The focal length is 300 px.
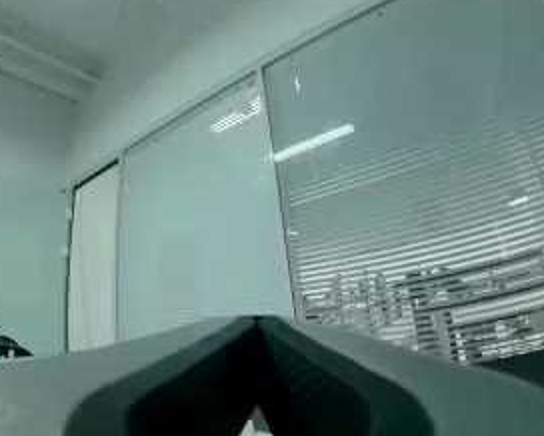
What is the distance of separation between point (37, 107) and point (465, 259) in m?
3.12

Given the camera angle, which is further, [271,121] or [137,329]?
[137,329]

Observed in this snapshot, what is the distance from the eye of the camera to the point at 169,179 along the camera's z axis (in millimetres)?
1560

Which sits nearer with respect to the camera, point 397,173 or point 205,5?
point 397,173

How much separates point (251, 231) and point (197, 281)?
358 mm

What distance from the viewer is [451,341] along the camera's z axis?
815 millimetres

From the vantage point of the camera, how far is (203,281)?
4.347 ft

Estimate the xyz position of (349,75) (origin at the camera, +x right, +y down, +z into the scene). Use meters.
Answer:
(0.312, -0.558, 1.089)

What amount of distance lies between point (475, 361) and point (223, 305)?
3.004ft

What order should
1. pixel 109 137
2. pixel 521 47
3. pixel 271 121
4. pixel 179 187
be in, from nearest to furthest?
1. pixel 521 47
2. pixel 271 121
3. pixel 179 187
4. pixel 109 137

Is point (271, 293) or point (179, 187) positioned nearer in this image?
point (271, 293)

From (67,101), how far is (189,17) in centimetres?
151.9

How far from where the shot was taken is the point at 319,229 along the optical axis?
1.09m

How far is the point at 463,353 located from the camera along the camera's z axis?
791 millimetres

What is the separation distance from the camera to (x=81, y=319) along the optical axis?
187.6 cm

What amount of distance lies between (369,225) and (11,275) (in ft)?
7.81

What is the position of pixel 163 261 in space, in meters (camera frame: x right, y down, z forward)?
(-0.543, 0.226, 1.483)

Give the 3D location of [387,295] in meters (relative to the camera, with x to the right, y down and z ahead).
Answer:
(0.362, 0.250, 0.938)

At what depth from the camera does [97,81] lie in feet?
7.50

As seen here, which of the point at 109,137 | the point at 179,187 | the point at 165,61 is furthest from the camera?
the point at 109,137

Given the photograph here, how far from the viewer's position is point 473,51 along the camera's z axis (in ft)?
2.73

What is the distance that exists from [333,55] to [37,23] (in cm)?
239.5

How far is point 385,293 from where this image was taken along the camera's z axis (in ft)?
3.09
